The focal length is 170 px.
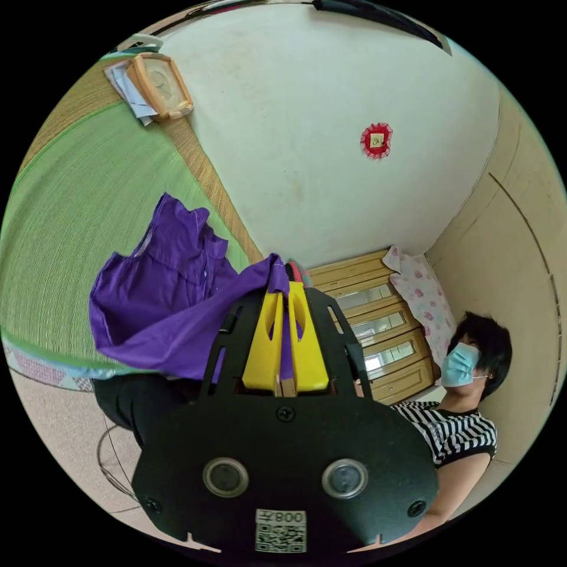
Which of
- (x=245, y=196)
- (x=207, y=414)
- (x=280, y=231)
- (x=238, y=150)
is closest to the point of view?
(x=207, y=414)

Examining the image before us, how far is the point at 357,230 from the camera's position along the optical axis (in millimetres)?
1741

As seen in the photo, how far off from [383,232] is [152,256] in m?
2.27

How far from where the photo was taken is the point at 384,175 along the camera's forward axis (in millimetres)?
1079

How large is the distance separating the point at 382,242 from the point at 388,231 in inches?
8.94

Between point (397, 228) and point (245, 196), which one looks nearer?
point (245, 196)

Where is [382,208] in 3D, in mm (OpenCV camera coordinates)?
(1005, -844, 1443)

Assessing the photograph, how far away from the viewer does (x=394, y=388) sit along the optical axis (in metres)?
1.55

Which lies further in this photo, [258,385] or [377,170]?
[377,170]

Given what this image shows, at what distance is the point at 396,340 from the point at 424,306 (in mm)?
595

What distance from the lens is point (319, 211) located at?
55.40 inches

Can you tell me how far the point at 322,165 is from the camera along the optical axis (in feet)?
3.24

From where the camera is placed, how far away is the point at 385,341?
5.896ft

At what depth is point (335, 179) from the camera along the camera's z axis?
1111 millimetres

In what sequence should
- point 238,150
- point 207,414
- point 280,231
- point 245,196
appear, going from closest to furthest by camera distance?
point 207,414 → point 238,150 → point 245,196 → point 280,231

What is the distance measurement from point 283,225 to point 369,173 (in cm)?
89.9

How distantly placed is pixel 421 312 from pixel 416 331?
0.26m

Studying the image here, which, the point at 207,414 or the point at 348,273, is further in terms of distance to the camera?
the point at 348,273

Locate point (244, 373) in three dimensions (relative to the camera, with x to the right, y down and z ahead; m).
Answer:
(-0.018, 0.036, 0.066)

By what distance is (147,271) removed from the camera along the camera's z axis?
1.108 ft

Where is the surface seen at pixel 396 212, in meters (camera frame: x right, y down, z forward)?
(1.238, -0.858, 1.514)

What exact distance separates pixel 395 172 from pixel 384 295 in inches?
58.60

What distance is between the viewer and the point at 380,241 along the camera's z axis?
201.4 centimetres
